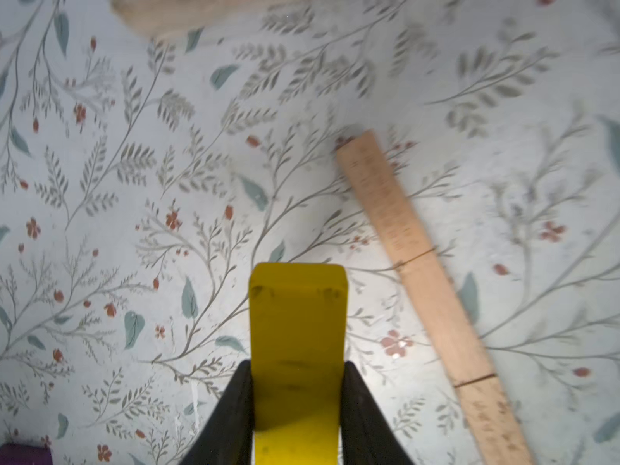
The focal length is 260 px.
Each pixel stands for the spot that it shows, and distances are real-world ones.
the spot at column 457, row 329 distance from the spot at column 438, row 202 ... 2.8 inches.
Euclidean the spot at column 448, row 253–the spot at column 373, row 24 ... 5.5 inches.
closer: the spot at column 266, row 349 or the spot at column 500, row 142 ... The spot at column 266, row 349.
